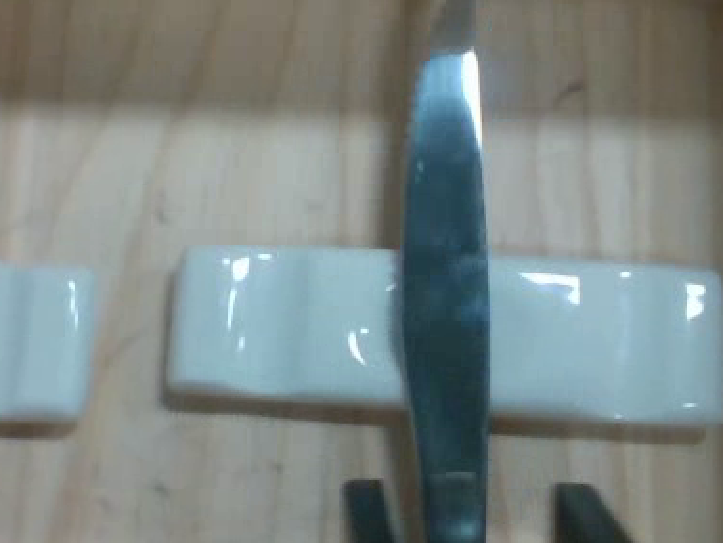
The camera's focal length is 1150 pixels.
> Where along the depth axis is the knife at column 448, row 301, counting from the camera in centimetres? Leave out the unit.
23.1
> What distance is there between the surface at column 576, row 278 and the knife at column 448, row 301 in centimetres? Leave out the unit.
2.7
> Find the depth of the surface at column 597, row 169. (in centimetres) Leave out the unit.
25.0
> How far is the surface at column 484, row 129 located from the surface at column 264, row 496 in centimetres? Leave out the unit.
9.1
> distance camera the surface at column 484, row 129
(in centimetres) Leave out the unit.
25.1
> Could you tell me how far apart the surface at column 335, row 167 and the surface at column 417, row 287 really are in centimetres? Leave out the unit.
3.4
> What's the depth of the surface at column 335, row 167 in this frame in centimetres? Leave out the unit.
24.6
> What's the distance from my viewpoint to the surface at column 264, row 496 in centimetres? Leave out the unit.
22.7
